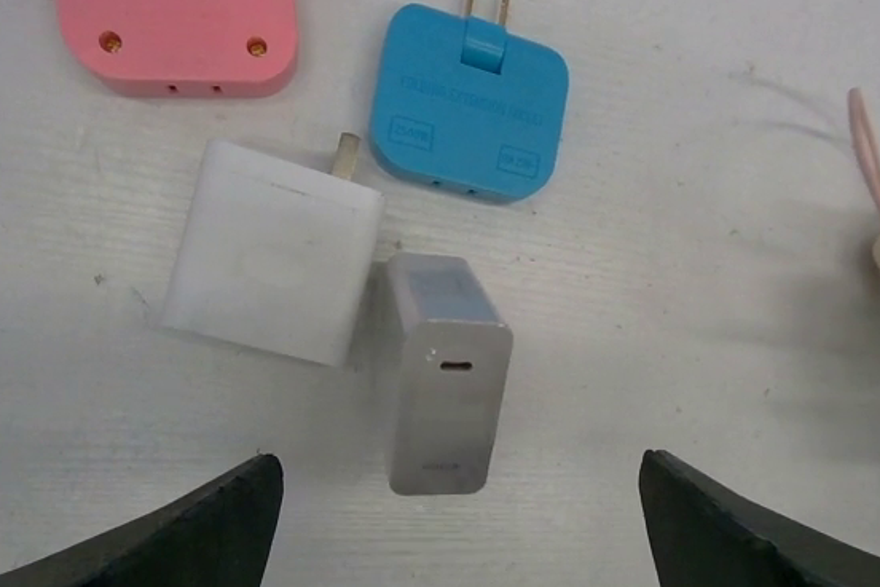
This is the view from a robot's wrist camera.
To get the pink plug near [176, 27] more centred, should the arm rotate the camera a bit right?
No.
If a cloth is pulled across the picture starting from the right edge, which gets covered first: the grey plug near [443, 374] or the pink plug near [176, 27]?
The grey plug.
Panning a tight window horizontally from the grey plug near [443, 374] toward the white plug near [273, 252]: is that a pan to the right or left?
Left.
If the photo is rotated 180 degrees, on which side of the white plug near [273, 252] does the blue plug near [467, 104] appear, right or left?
Left.
